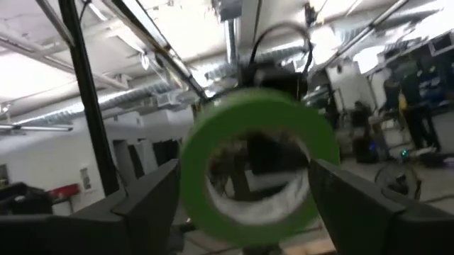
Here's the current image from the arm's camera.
how much further does the gripper need to advance to be level with the green tape roll
A. 2.5 cm
B. 0.7 cm
C. 4.7 cm
D. 1.3 cm
C. 4.7 cm
From the wrist camera's point of view, how high or low is the green tape roll relative to the gripper's aim?
up by 1.5 cm
How far left or right of the fingertips is the green tape roll?
right by 1.0 cm
